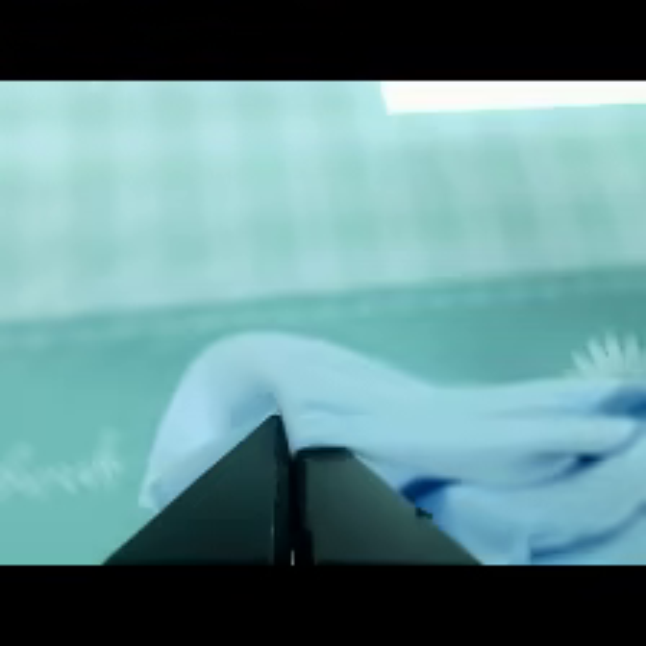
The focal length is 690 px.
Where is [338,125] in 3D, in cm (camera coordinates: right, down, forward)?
(3.6, -19.7, 65.3)

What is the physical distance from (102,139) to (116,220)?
0.082 meters

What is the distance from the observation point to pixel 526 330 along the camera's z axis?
602 mm

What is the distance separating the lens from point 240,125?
2.098 feet

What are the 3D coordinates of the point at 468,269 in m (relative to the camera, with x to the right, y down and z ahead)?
(0.149, -0.058, 0.618)

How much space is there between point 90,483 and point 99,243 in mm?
197

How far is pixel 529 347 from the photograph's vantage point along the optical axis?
1.961 feet

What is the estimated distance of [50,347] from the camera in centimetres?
54.6

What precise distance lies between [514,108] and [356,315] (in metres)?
0.280

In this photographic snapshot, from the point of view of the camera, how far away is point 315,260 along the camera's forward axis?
1.970 ft

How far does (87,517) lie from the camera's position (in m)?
0.515

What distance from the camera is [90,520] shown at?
515 mm

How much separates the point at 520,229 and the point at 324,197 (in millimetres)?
183

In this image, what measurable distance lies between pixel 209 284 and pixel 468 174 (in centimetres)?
26.8

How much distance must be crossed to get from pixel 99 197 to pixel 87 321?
114mm

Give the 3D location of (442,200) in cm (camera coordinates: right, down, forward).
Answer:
(13.0, -12.3, 63.8)

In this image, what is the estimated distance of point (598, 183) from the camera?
666mm

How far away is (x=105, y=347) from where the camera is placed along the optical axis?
550mm
